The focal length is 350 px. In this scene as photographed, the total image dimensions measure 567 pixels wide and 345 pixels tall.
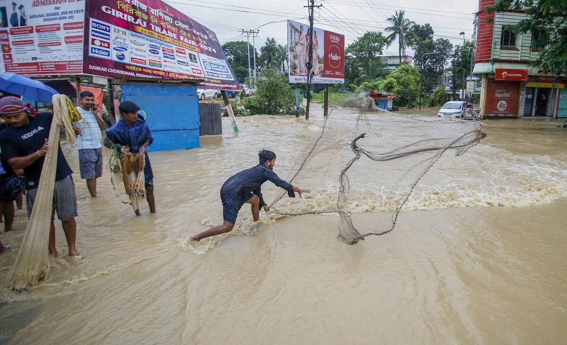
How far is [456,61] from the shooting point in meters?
42.0

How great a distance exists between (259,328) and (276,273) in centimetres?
85

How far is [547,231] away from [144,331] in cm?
511

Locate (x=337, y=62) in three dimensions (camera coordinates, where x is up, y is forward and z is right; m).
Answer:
(7.91, 24.98, 3.85)

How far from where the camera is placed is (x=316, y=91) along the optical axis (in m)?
47.0

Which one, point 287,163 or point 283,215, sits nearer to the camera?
point 283,215

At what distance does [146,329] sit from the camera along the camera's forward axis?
107 inches

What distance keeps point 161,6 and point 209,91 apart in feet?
56.4

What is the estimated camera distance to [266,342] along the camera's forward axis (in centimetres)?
262

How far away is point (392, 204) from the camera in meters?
5.57

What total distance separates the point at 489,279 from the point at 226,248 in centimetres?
278

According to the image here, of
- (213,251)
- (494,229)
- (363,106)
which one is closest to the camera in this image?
(213,251)

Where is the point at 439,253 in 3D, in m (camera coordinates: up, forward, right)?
(-0.93, 3.98, 1.78)

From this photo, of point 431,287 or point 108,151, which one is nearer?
point 431,287

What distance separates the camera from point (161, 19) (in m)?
11.9

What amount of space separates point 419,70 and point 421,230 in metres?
48.9

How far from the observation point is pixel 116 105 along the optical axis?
30.5 feet

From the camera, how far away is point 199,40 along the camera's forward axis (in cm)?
1369

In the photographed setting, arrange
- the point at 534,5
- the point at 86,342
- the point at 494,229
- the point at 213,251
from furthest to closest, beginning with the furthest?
the point at 534,5 > the point at 494,229 > the point at 213,251 > the point at 86,342

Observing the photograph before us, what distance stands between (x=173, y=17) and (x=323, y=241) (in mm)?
11432

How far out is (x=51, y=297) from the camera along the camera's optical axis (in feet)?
9.95

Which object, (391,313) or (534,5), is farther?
(534,5)

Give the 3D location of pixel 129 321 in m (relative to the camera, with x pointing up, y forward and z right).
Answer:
(-1.20, 2.81, -1.24)
